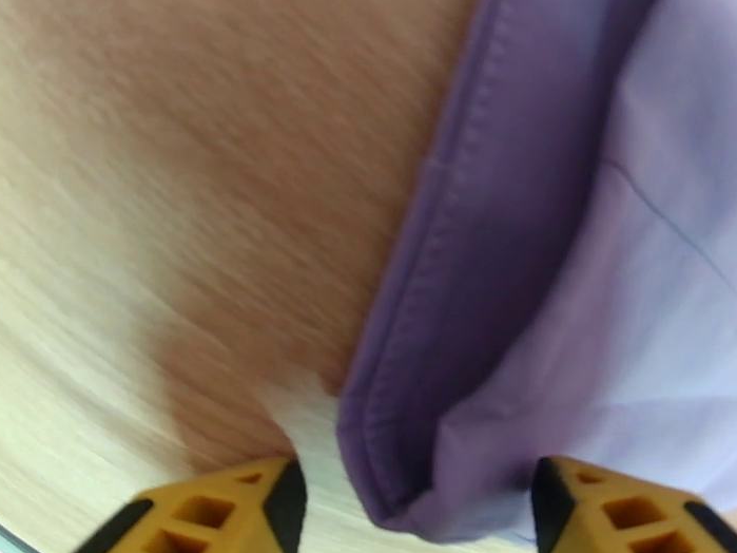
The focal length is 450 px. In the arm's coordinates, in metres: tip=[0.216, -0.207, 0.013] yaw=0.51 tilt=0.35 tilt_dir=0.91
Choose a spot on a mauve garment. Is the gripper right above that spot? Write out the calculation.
Mauve garment: at (605, 292)
Where the gripper would land: (423, 478)
Error right in the picture ~ 0.042 m
Error up in the picture ~ 0.040 m
Picture right, in the arm's axes = (cos(yaw), sin(yaw)) = (cos(0.51), sin(0.51)) = (0.873, 0.488)
Picture up, in the arm's axes = (-sin(yaw), cos(yaw)) = (-0.488, 0.873)
Move = error right * picture right + error up * picture up = 0.042 * (0.873, 0.488) + 0.040 * (-0.488, 0.873) = (0.017, 0.055) m
Goal = tip + move = (0.216, -0.207) + (0.017, 0.055) = (0.233, -0.152) m
Distance to move = sqrt(0.017**2 + 0.055**2) = 0.058 m
Lined up (within 0.02 m)? 0.058 >= 0.02, so no
